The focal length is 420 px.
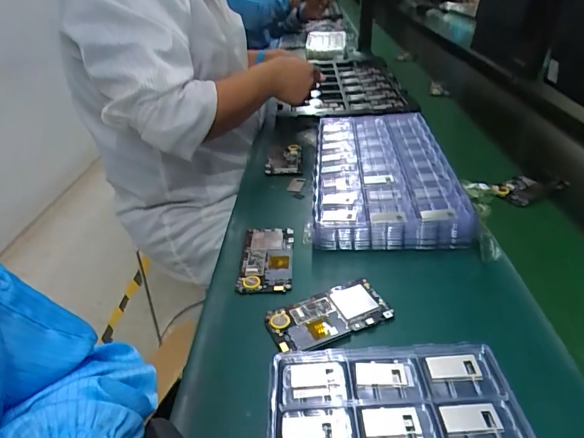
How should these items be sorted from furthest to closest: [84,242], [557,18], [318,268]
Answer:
1. [84,242]
2. [557,18]
3. [318,268]

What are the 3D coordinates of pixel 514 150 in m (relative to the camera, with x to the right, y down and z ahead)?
(0.641, -0.197, 1.214)

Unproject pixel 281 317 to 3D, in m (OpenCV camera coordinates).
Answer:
(-0.011, 0.103, 0.444)

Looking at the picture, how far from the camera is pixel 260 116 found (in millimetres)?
929

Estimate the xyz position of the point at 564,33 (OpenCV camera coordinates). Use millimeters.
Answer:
(575, -391, 887)

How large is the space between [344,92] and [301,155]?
0.43 metres

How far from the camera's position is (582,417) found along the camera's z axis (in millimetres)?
353

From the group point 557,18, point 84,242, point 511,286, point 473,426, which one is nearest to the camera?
point 473,426

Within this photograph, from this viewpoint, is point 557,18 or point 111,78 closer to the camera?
point 111,78

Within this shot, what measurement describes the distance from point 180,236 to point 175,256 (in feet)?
0.18

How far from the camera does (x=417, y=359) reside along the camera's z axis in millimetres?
387

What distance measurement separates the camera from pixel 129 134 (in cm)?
73.7

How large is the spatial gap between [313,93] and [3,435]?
1.02 metres

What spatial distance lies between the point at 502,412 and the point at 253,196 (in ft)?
1.52

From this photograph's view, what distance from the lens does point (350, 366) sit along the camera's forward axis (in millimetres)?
389

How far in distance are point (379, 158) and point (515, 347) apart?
14.24 inches

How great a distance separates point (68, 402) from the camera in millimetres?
243

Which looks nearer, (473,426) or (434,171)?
(473,426)

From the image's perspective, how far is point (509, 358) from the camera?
15.93 inches

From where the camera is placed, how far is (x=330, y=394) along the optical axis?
36.7 cm

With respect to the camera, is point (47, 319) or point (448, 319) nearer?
point (47, 319)

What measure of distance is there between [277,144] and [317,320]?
45.6 cm

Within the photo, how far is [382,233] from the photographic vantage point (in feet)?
1.74
